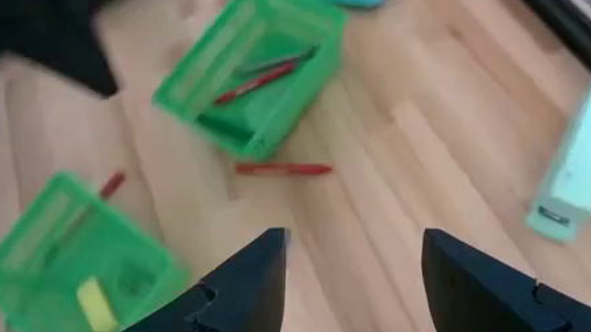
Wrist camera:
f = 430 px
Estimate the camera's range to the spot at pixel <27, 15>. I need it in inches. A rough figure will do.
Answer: 9 inches
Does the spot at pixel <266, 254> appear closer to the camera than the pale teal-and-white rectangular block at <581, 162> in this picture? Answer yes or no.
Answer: yes
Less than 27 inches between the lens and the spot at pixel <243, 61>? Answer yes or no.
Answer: yes
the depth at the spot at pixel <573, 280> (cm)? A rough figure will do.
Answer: 29 centimetres
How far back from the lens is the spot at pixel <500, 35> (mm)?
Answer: 376 millimetres
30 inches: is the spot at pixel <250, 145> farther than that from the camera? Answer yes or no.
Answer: no
